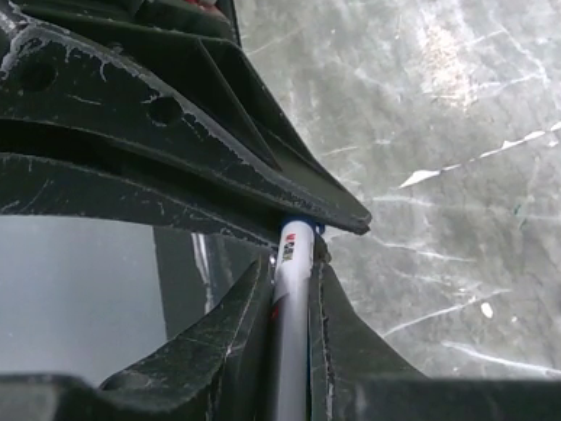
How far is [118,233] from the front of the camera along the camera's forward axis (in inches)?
20.16

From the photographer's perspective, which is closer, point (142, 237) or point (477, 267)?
point (477, 267)

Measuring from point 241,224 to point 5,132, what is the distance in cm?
6.9

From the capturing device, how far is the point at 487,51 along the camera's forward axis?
1.066ft

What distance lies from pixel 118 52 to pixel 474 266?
0.241 m

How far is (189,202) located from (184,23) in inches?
2.05

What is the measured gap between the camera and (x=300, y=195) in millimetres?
172

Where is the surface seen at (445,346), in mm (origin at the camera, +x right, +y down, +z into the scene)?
(94, 77, 321)

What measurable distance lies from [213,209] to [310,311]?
6.8cm

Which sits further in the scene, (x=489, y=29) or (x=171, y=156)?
(x=489, y=29)

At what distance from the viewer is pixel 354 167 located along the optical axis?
1.223 ft

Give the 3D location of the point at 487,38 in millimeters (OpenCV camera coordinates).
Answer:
(121, -101, 326)

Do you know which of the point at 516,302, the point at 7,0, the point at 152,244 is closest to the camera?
the point at 7,0

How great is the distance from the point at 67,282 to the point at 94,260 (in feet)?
0.151

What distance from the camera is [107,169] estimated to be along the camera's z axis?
0.149 meters

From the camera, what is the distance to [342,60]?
1.275 ft

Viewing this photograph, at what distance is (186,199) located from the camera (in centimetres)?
16.3

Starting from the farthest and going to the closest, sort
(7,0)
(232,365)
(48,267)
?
(48,267), (7,0), (232,365)

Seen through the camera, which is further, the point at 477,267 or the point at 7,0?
the point at 477,267

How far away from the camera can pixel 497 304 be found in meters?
0.305

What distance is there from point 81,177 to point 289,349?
0.072 meters

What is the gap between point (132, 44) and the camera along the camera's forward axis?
145 mm

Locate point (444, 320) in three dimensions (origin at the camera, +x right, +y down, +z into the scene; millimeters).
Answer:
(94, 63, 323)
